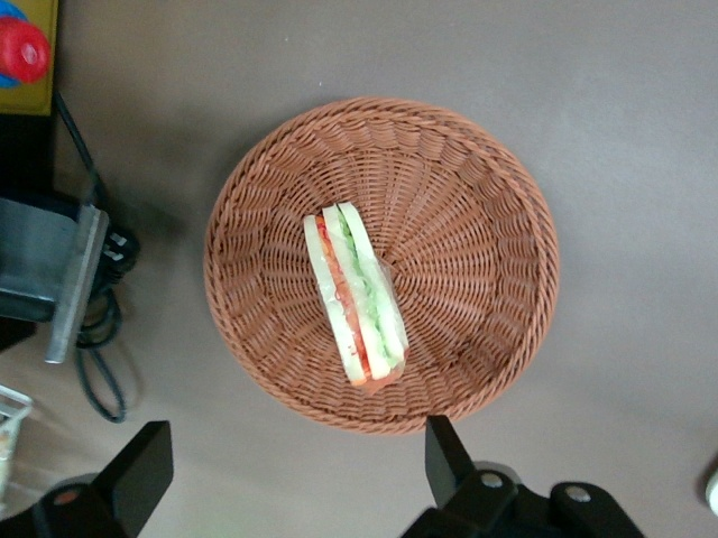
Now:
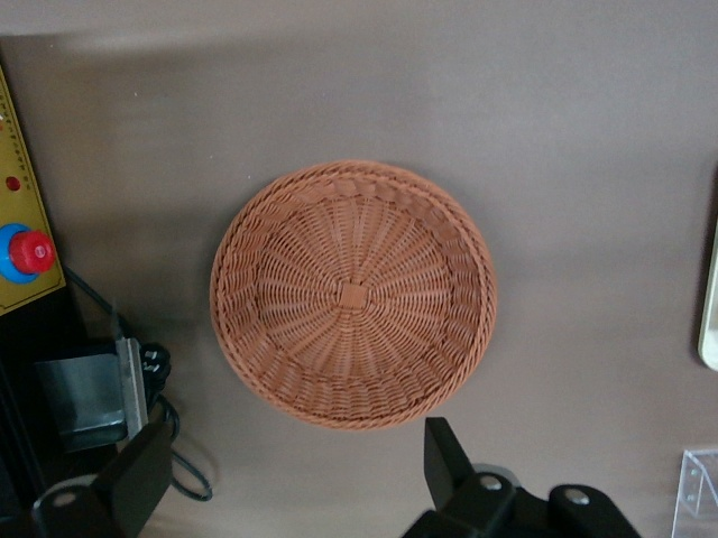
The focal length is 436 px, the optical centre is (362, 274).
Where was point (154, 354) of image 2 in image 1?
[122, 240]
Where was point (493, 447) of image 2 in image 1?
hidden
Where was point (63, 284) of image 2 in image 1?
[46, 112]
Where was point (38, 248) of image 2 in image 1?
[29, 49]
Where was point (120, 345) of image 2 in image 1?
[85, 213]
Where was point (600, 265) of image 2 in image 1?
[656, 355]
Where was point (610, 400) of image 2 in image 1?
hidden
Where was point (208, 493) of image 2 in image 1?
[119, 415]
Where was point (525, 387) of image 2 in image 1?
[511, 447]
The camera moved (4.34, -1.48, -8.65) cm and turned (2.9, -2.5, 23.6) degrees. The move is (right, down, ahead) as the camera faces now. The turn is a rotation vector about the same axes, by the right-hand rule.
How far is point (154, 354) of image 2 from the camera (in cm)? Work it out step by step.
Match in image 1: (122, 240)
Lens distortion: small
With the camera's turn undone = (122, 240) rotated by (-2.9, 2.5, -23.6) degrees = (156, 355)
Parallax in x = 156 − 154 = 2 px, too small to triangulate
Depth ≈ 50.0 cm
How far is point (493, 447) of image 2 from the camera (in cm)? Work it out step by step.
Match in image 1: hidden, so can't triangulate
Depth ≈ 55.8 cm
